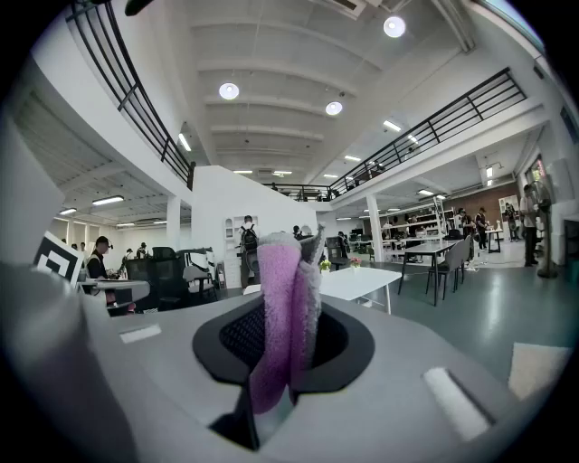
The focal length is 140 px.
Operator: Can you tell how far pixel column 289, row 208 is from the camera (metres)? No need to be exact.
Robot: 4.40 metres
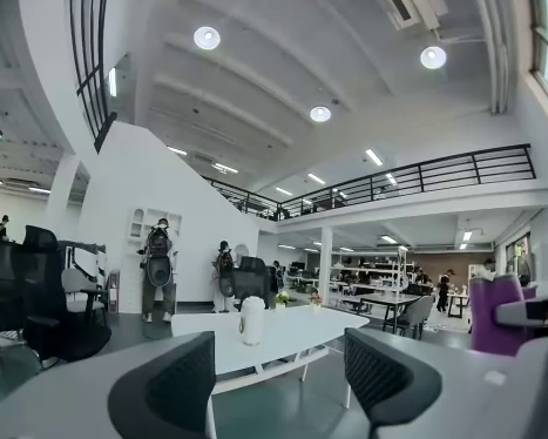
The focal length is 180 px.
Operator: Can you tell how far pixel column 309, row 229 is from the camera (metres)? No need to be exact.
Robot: 5.83 metres
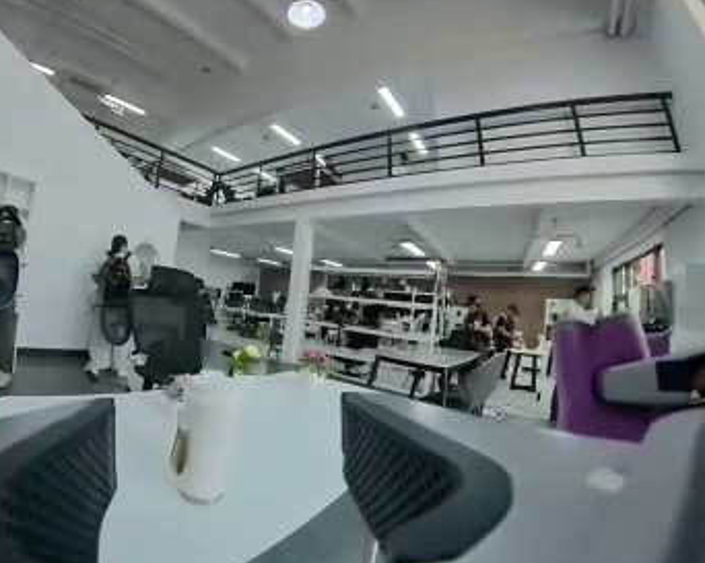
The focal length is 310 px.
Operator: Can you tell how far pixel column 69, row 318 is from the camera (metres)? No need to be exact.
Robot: 2.45 metres
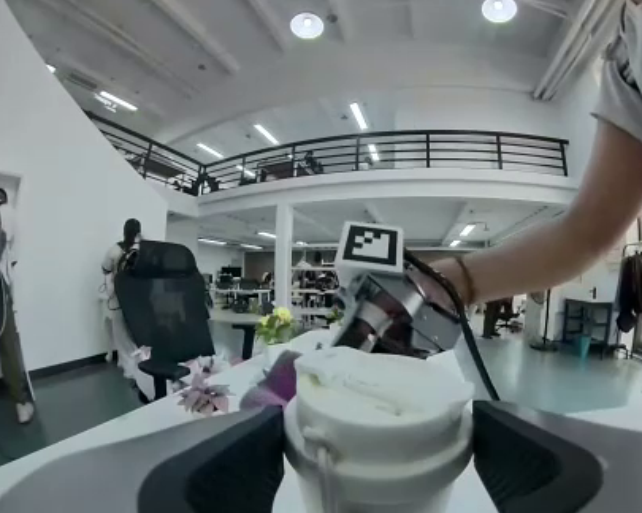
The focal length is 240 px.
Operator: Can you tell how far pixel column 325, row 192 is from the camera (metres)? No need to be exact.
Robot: 4.38 metres
